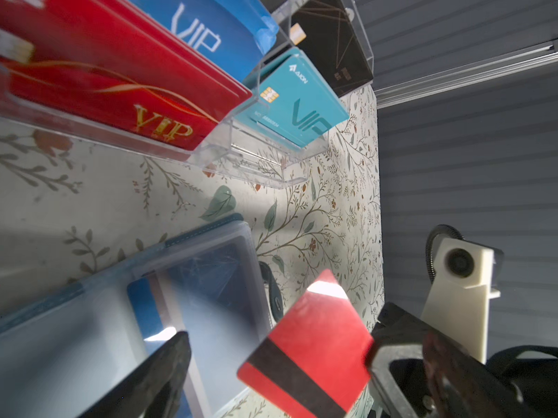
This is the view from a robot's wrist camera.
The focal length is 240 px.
Q: The blue credit card located at 229,29 left of the jaws? (yes/no)
A: Yes.
Q: fingertips short of the blue credit card located at 229,29 after moving the gripper 0.1 metres forward? (yes/no)
A: No.
